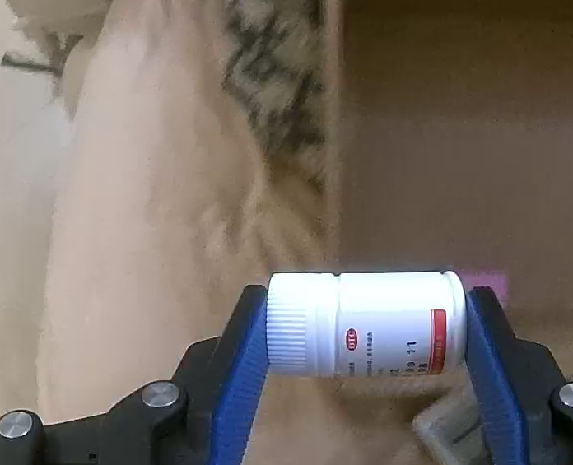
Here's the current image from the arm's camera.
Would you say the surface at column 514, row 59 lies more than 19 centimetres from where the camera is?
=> Yep
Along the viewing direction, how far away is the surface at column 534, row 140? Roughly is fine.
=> 25 centimetres.
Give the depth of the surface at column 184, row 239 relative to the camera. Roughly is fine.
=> I'd estimate 31 centimetres.
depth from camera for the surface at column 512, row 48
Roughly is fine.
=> Depth: 25 centimetres.
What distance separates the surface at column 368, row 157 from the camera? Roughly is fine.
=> 27 centimetres.
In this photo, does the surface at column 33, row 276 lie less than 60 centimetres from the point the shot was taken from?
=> Nope
